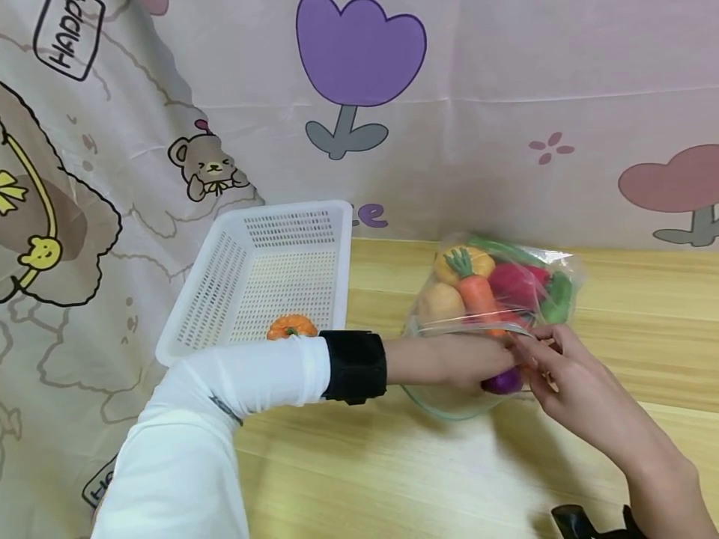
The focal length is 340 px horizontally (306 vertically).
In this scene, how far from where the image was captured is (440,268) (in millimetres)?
560

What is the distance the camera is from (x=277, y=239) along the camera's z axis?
0.678 m

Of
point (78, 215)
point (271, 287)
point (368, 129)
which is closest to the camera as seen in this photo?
point (78, 215)

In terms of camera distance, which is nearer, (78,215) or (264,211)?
(78,215)

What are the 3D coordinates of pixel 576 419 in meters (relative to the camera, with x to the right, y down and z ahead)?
(0.176, 0.135, 0.291)

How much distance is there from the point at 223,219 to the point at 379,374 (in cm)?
48.6

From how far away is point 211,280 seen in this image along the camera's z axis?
580mm

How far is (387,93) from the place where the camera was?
1.362ft

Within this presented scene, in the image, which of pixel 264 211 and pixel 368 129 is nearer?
pixel 368 129

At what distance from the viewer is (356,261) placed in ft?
2.187

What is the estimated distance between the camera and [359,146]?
0.502 metres

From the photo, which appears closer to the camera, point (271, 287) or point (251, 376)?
point (251, 376)

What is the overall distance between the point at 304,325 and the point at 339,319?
0.077 metres

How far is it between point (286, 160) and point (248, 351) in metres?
0.380

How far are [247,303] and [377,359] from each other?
388 millimetres

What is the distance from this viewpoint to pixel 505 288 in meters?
0.456

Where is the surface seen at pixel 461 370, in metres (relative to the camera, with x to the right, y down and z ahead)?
(0.097, 0.108, 0.335)

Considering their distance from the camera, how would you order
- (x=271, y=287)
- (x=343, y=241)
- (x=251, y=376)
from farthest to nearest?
(x=271, y=287)
(x=343, y=241)
(x=251, y=376)

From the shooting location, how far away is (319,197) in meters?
0.624

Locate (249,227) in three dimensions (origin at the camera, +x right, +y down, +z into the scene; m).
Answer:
(-0.219, -0.093, 0.672)

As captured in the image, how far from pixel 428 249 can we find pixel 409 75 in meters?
0.336

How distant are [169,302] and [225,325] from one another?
0.101 m

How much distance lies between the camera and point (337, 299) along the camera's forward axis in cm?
47.9
